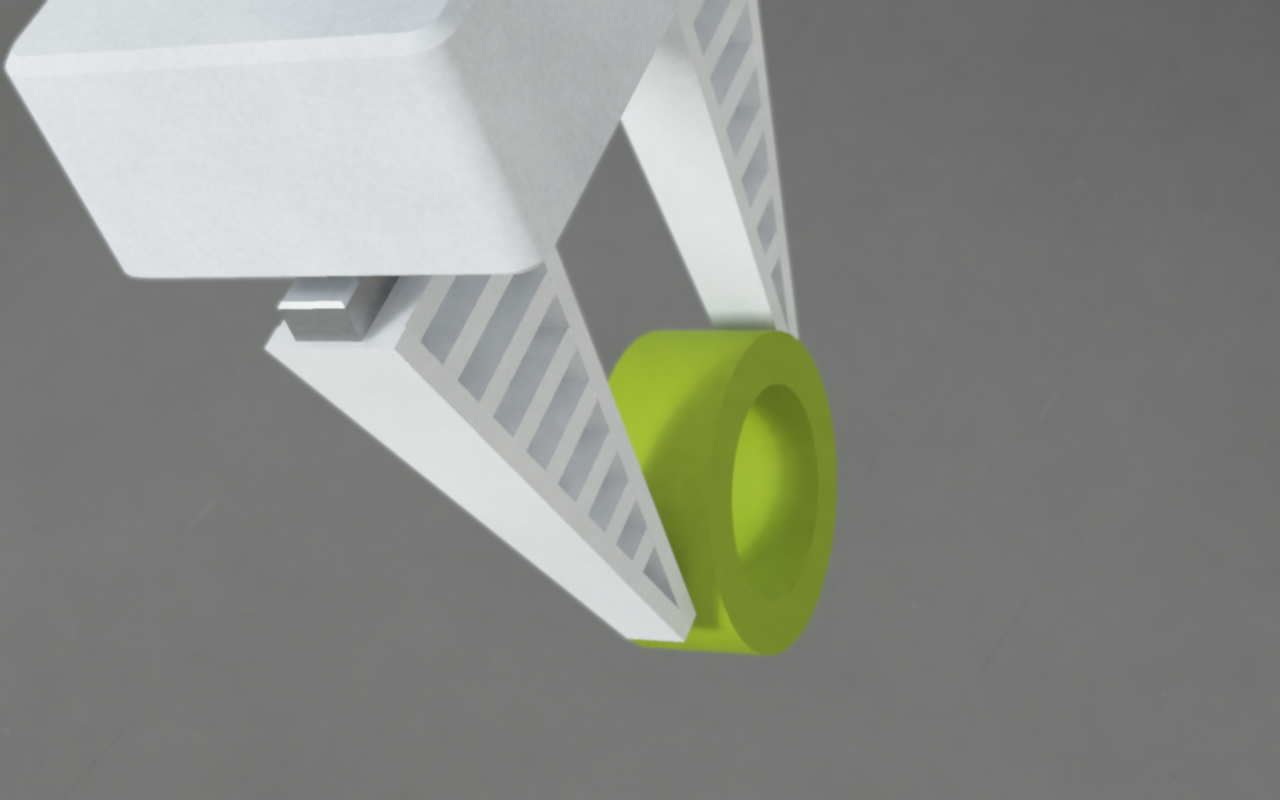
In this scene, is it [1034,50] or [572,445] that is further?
[1034,50]

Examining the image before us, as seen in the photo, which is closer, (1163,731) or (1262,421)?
(1163,731)

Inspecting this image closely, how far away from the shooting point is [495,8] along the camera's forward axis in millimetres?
245

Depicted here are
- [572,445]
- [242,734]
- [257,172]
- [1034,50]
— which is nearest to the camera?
[257,172]

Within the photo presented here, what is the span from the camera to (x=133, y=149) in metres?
0.262

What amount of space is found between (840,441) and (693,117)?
0.292 metres

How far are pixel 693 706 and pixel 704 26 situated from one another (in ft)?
0.874

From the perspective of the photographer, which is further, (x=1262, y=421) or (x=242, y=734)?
(x=1262, y=421)

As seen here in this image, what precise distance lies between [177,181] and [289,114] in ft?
0.066

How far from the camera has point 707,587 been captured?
341 mm

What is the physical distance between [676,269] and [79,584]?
7.03 inches

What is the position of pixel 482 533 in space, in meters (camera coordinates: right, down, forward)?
(-0.039, 0.033, 0.608)

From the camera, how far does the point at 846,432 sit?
2.063 feet

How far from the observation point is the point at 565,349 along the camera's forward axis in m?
0.304

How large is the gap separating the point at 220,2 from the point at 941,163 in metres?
0.450

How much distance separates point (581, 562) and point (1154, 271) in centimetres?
37.7

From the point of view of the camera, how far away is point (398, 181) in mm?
252

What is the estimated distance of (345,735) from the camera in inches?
22.60

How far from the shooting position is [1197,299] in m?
0.657

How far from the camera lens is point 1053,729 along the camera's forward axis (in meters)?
0.578

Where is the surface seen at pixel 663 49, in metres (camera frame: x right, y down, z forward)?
(0.003, -0.048, 0.336)

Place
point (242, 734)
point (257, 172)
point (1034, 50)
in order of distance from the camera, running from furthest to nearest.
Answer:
point (1034, 50) → point (242, 734) → point (257, 172)

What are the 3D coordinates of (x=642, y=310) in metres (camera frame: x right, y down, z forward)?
(0.001, -0.024, 0.652)
